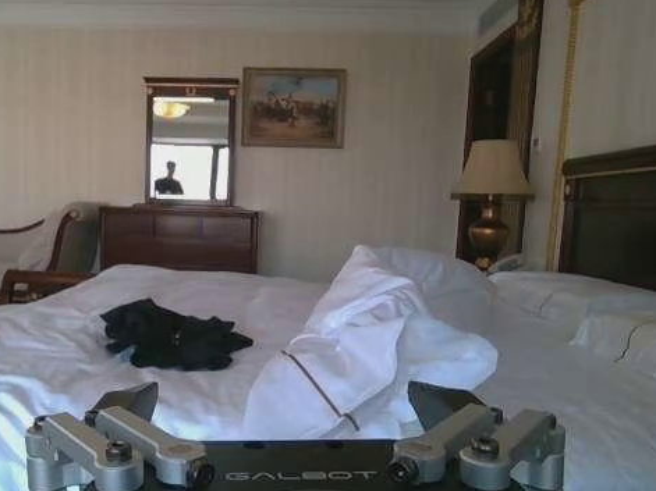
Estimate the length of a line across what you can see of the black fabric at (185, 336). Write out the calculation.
True span ~ 31.7 cm
Opposite edges: (106, 329), (252, 342)
Span in the image = sqrt((252 - 106)**2 + (342 - 329)**2) = 147 px
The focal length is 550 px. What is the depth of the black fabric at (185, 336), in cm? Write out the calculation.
Distance from the camera = focal length * true span / span in the image = 550 * 31.7 / 147 = 118.6 cm
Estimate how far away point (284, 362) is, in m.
0.764
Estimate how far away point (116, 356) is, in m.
1.089
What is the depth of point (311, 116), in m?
4.218
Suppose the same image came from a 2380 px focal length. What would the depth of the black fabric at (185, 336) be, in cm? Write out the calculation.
Distance from the camera = focal length * true span / span in the image = 2380 * 31.7 / 147 = 513.2 cm
